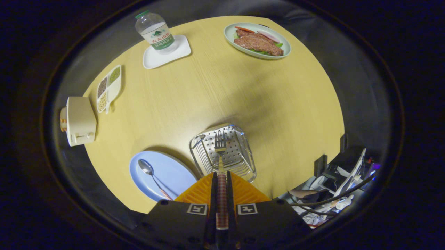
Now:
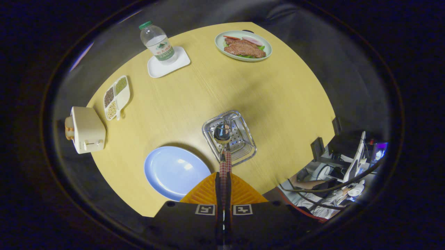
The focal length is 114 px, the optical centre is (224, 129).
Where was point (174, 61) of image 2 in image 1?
[173, 51]
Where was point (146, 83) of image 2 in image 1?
[139, 74]
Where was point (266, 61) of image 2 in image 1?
[282, 61]
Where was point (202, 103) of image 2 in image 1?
[198, 103]
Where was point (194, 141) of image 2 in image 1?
[183, 147]
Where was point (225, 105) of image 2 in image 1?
[225, 107]
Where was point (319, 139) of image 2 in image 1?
[324, 156]
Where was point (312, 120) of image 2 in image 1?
[321, 134]
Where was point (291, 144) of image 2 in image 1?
[294, 159]
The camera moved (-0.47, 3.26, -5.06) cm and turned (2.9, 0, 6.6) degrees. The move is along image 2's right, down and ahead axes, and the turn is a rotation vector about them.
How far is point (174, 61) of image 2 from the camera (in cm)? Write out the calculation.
Same point in image 1: (173, 51)
Lens distortion: too large to triangulate
Estimated depth ≈ 27.8 cm
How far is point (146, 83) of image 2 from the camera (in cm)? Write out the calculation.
Same point in image 1: (139, 74)
Lens distortion: too large to triangulate
Estimated depth ≈ 27.4 cm
